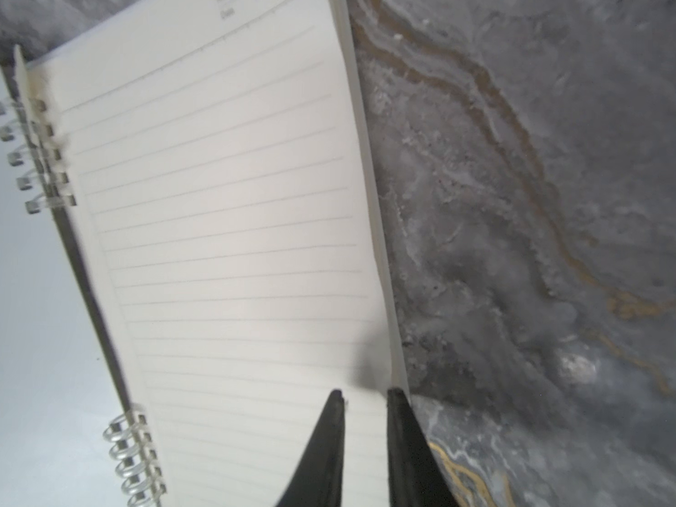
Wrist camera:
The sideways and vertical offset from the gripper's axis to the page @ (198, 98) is 5.8 cm to the left and 8.0 cm up.
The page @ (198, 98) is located 10.9 cm from the end effector's fingertips.
